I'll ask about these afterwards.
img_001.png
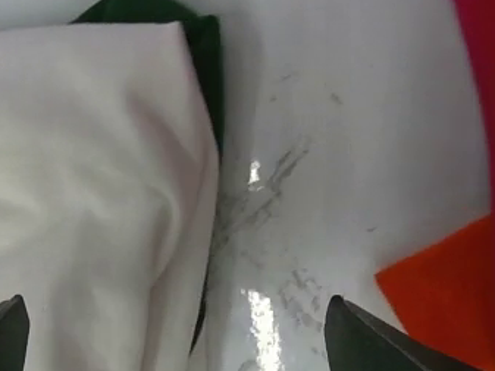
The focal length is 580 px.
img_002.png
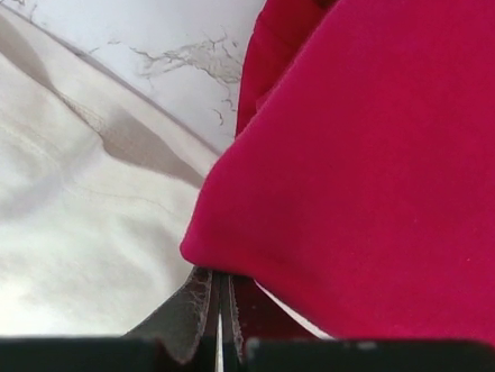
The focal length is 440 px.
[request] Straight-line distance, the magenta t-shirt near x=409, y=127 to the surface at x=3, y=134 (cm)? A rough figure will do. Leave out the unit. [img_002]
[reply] 19
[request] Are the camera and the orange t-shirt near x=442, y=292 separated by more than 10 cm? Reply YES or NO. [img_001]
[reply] YES
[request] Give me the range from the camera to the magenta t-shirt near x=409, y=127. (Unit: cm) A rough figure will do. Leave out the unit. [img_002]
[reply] 10
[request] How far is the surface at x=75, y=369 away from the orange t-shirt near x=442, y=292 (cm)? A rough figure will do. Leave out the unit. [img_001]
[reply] 10
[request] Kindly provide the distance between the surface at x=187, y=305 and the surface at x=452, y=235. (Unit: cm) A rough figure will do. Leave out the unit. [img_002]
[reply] 7
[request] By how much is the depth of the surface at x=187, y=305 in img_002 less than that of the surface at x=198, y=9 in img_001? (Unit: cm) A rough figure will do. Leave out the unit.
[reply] 8
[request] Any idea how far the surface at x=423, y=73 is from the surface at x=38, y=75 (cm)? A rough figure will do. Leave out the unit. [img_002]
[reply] 17
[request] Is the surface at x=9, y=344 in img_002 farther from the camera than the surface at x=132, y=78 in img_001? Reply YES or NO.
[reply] NO
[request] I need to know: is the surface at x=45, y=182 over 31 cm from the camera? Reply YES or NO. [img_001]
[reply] NO
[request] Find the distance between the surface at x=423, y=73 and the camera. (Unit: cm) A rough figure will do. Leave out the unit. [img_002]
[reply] 10
